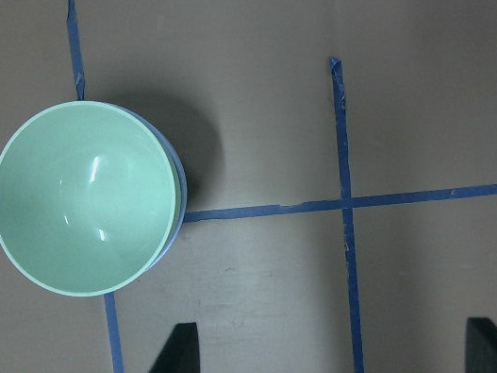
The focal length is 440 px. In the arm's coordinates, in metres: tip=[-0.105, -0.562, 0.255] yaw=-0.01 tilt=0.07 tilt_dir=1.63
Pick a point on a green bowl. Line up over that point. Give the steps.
Green bowl: at (86, 193)
Spot straight below the gripper: (311, 220)
Gap right in the picture ≈ -0.210 m
Gap up in the picture ≈ 0.032 m
Picture right, in the arm's axes = (cos(yaw), sin(yaw)) = (cos(-0.01), sin(-0.01)) = (1.000, -0.010)
Picture up, in the arm's axes = (-sin(yaw), cos(yaw)) = (0.010, 1.000)
Move = gap right × picture right + gap up × picture up = -0.210 × (1.000, -0.010) + 0.032 × (0.010, 1.000) = (-0.210, 0.034) m
Target = tip + move = (-0.105, -0.562) + (-0.210, 0.034) = (-0.315, -0.528) m
Length of the move = √((-0.210)² + 0.034²) = 0.213 m
Lined up already (within 0.02 m)? 0.213 ≥ 0.02, so no
